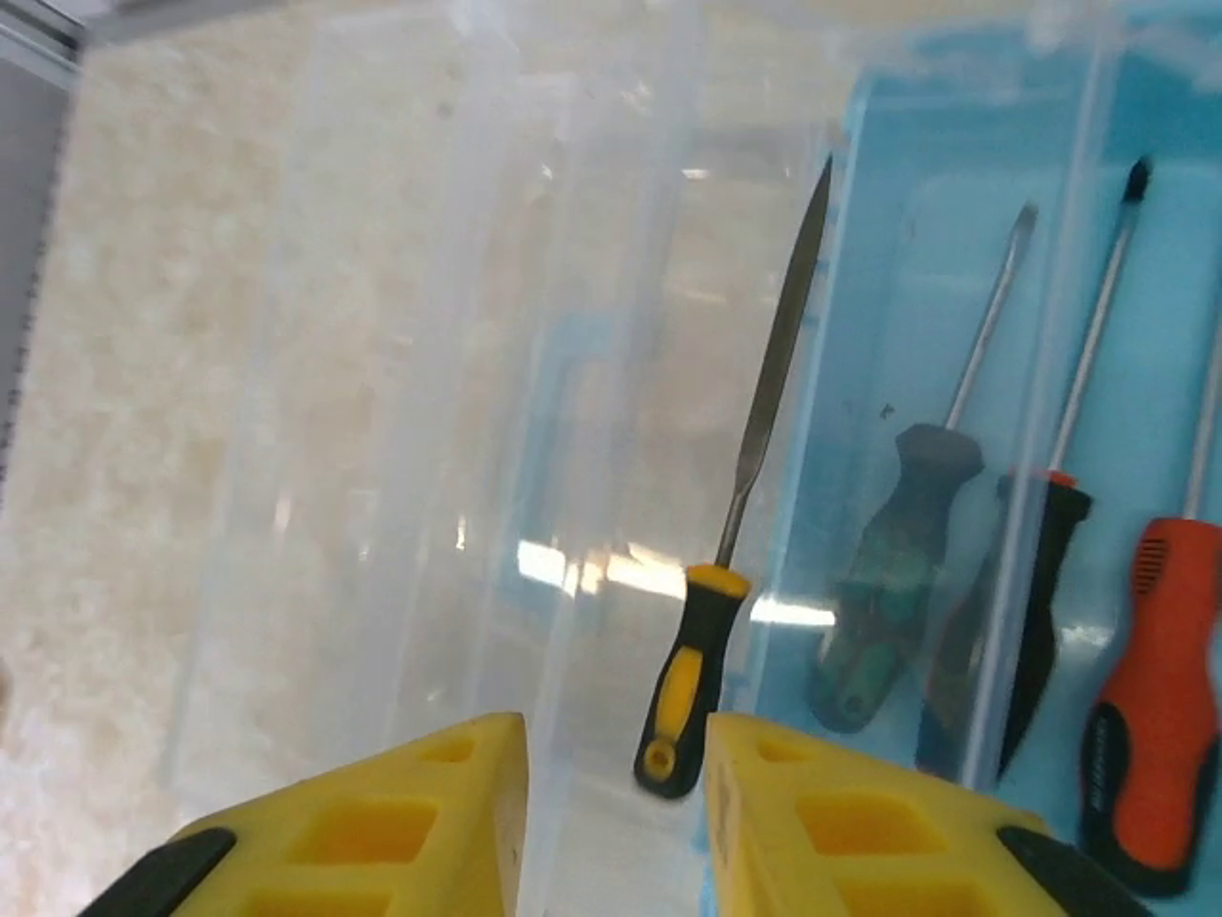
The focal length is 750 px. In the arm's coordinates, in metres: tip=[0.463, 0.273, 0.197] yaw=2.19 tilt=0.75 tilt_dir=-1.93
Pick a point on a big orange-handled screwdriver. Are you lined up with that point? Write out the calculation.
Big orange-handled screwdriver: pixel (1152, 726)
Spot straight below the gripper: (856, 644)
Gap right in the picture ≈ 0.077 m
Gap up in the picture ≈ -0.018 m
Picture right, in the arm's axes = (cos(yaw), sin(yaw)) = (cos(2.19), sin(2.19)) = (-0.580, 0.814)
Picture up, in the arm's axes = (-sin(yaw), cos(yaw)) = (-0.814, -0.580)
Move = gap right · picture right + gap up · picture up = 0.077 · (-0.580, 0.814) + (-0.018) · (-0.814, -0.580) = (-0.030, 0.073) m
Target = tip + move = (0.463, 0.273) + (-0.030, 0.073) = (0.433, 0.346) m
Length of the move = √((-0.030)² + 0.073²) = 0.079 m
Lined up (within 0.02 m)? 0.079 ≥ 0.02, so no
